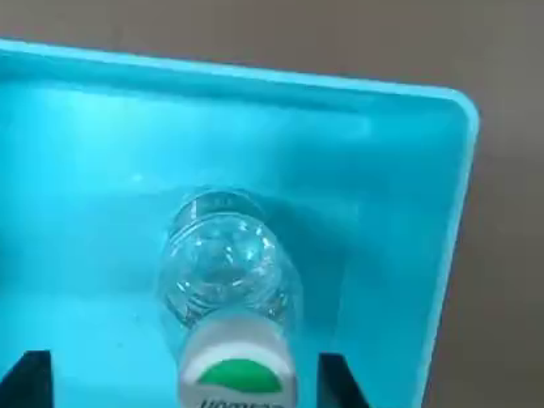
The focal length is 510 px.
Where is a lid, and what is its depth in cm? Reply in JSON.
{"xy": [236, 392], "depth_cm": 12.8}
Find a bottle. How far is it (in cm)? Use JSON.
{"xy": [230, 285], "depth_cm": 17.7}
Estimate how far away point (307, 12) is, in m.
0.284
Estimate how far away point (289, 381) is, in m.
0.128
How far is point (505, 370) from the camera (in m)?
0.323
